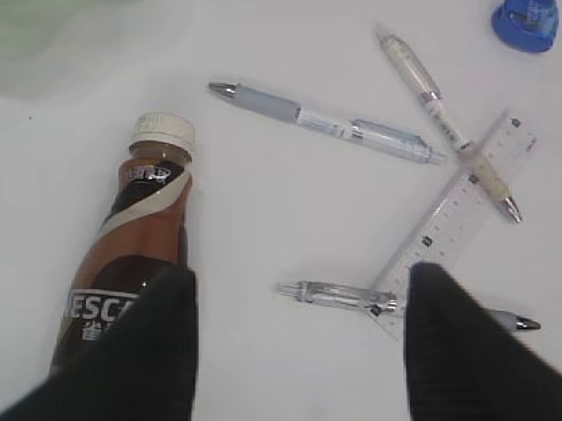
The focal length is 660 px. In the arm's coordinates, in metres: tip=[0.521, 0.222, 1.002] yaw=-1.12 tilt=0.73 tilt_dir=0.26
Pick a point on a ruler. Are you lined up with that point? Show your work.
Ruler: at (461, 207)
Going straight down, the gripper lands at: (215, 354)
Gap right in the picture ≈ 0.138 m
Gap up in the picture ≈ 0.083 m
Picture right, in the arm's axes = (cos(yaw), sin(yaw)) = (cos(-1.12), sin(-1.12)) = (0.436, -0.900)
Picture up, in the arm's axes = (-sin(yaw), cos(yaw)) = (0.900, 0.436)
Move = gap right × picture right + gap up × picture up = 0.138 × (0.436, -0.900) + 0.083 × (0.900, 0.436) = (0.135, -0.088) m
Target = tip + move = (0.521, 0.222) + (0.135, -0.088) = (0.656, 0.134) m
Distance to move = √(0.135² + (-0.088)²) = 0.161 m
Lined up (within 0.02 m)? 0.161 ≥ 0.02, so no
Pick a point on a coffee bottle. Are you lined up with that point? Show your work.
Coffee bottle: at (143, 234)
Going straight down, the gripper lands at: (215, 354)
Gap right in the picture ≈ -0.041 m
Gap up in the picture ≈ 0.051 m
Picture right, in the arm's axes = (cos(yaw), sin(yaw)) = (cos(-1.12), sin(-1.12)) = (0.436, -0.900)
Picture up, in the arm's axes = (-sin(yaw), cos(yaw)) = (0.900, 0.436)
Move = gap right × picture right + gap up × picture up = -0.041 × (0.436, -0.900) + 0.051 × (0.900, 0.436) = (0.028, 0.059) m
Target = tip + move = (0.521, 0.222) + (0.028, 0.059) = (0.549, 0.281) m
Distance to move = √(0.028² + 0.059²) = 0.065 m
Lined up (within 0.02 m)? 0.065 ≥ 0.02, so no
